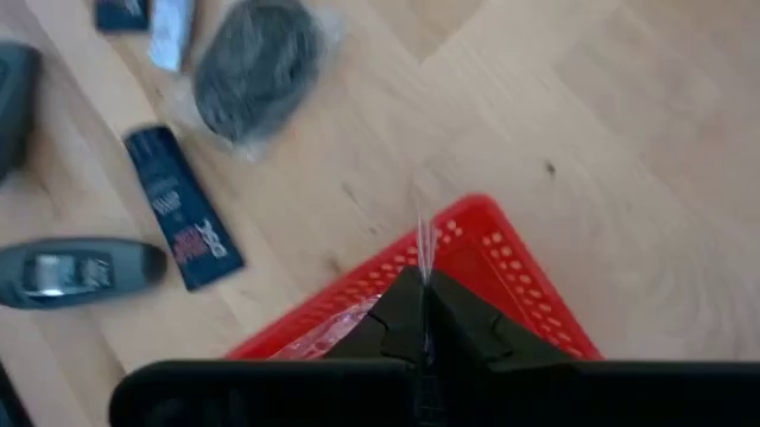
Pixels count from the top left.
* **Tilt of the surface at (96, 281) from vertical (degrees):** 63
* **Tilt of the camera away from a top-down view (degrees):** 15
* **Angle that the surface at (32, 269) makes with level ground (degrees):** 15
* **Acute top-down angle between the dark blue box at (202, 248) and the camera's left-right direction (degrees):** 64
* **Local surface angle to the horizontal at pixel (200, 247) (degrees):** 15
